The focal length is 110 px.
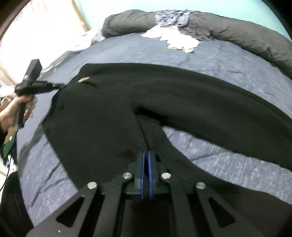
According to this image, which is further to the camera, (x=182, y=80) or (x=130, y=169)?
(x=182, y=80)

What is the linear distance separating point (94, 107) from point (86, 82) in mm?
112

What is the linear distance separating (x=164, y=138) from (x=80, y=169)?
12.4 cm

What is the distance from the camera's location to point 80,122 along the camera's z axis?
173 millimetres

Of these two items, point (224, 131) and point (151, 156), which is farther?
point (224, 131)

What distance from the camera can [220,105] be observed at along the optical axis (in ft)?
0.474

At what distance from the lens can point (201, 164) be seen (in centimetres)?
11.9

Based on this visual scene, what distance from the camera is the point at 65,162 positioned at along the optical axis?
5.46 inches

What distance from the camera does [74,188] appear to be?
4.73 inches

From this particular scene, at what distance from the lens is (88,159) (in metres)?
0.136

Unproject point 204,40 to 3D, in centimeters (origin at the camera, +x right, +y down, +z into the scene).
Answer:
(28.6, -41.2, 37.2)

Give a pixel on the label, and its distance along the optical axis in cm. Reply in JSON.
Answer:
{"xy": [83, 79], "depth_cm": 25.5}

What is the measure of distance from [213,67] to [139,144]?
11.45 inches

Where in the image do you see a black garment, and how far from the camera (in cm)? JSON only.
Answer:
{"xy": [164, 95], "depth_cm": 16.9}

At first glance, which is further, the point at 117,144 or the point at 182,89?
the point at 182,89

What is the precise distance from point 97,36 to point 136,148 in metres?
1.191

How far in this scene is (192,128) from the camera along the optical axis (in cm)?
14.1

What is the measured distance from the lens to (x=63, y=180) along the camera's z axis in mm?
129

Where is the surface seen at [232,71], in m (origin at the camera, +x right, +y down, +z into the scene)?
(0.253, -0.156, 0.224)
